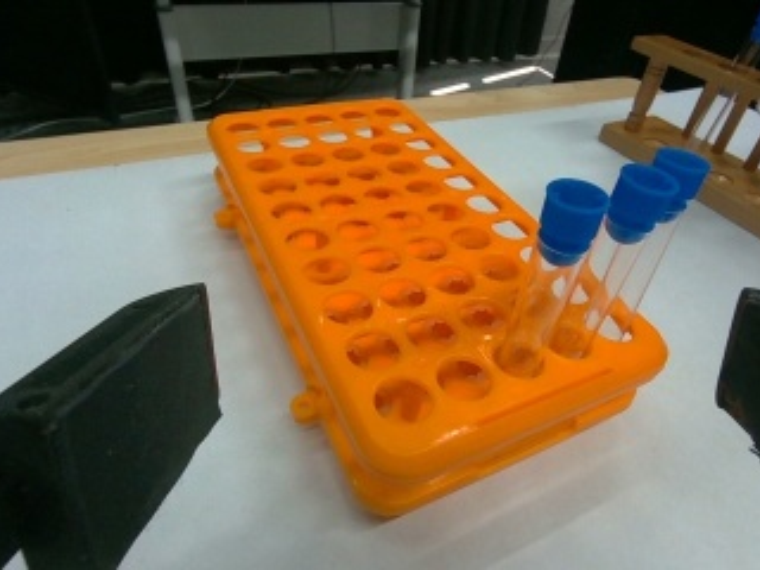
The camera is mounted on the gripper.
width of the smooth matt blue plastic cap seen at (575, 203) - 0.014 m
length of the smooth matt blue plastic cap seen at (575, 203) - 0.022 m
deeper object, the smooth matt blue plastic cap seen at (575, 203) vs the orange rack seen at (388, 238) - the orange rack
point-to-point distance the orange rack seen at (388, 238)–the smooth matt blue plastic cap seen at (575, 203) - 0.104 m
